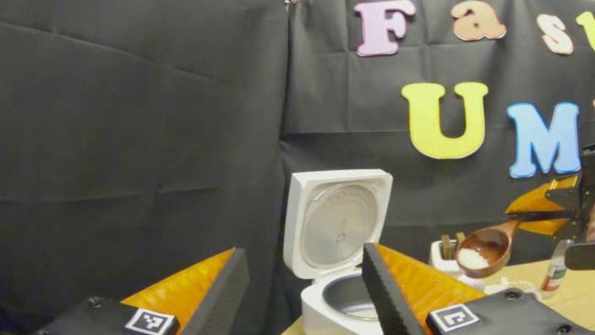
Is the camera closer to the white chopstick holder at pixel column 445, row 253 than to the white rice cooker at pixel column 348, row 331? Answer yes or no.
No
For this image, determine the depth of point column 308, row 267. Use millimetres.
563 millimetres
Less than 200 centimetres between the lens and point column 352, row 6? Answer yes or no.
Yes
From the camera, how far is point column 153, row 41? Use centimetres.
62.4 centimetres
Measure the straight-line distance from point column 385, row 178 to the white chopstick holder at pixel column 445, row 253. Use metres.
0.324 metres
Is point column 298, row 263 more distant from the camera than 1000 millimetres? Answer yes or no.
No
